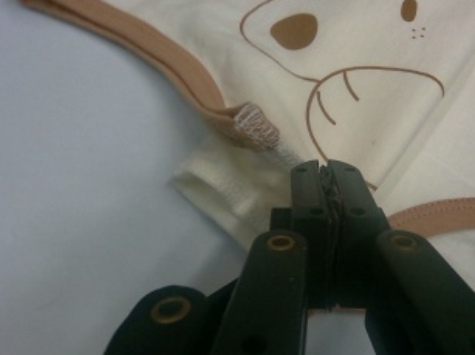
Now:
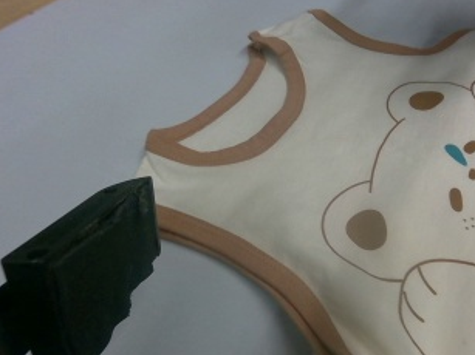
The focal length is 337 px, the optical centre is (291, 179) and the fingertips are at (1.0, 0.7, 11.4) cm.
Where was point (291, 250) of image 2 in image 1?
[197, 34]
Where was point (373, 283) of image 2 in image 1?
[285, 76]
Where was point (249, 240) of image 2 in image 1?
[153, 23]
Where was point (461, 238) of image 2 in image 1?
[405, 47]
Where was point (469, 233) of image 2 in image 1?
[415, 43]
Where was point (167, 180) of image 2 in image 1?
out of view
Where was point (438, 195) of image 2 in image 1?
[389, 4]
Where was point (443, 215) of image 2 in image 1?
[389, 23]
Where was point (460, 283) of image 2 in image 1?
[389, 88]
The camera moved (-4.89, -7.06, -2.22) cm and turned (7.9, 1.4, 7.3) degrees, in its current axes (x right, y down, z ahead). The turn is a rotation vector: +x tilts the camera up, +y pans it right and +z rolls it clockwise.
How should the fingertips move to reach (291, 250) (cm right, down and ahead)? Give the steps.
Match in image 1: (197, 34)
Lens distortion: small
With the camera's turn undone = (197, 34) rotated by (-7.9, -1.4, -7.3) degrees = (178, 98)
Shift in y = 98 − 250 = -152 px
Pixels from centre = 98 − 179 = -81 px
Depth = (focal length × move down − pixels from centre × move ahead) ÷ shift = (337 × (-7.06) − (-81) × (-2.22)) ÷ (-152) = (-2379.22 − 179.82) ÷ (-152) = -2559.04 ÷ (-152) = 16.8 cm
Right of the camera = (x − centre x) × depth ÷ focal length = (291 − 291) × 16.8 ÷ 337 = 0.0 cm
Down from the camera = (y − centre y) × depth ÷ focal length = (250 − 179) × 16.8 ÷ 337 = 3.5 cm
From the fingertips = (right, down, depth) − fingertips = (0.0, 3.5, 16.8) − (1.0, 0.7, 11.4) = (-1.0, 2.8, 5.4) cm
If I closed now, would that point be between the fingertips? no
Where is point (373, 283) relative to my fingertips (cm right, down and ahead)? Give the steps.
Match in image 1: (285, 76)
Lens distortion: small
With the camera's turn undone = (285, 76) rotated by (-7.9, -1.4, -7.3) degrees = (267, 127)
Shift in y = 127 − 283 = -156 px
Pixels from centre = 127 − 179 = -52 px
Depth = (focal length × move down − pixels from centre × move ahead) ÷ shift = (337 × (-7.06) − (-52) × (-2.22)) ÷ (-156) = (-2379.22 − 115.44) ÷ (-156) = -2494.66 ÷ (-156) = 16.0 cm
Right of the camera = (x − centre x) × depth ÷ focal length = (373 − 291) × 16.0 ÷ 337 = 3.9 cm
Down from the camera = (y − centre y) × depth ÷ focal length = (283 − 179) × 16.0 ÷ 337 = 4.9 cm
From the fingertips = (right, down, depth) − fingertips = (3.9, 4.9, 16.0) − (1.0, 0.7, 11.4) = (2.9, 4.2, 4.6) cm
If I closed now, would that point be between the fingertips? no
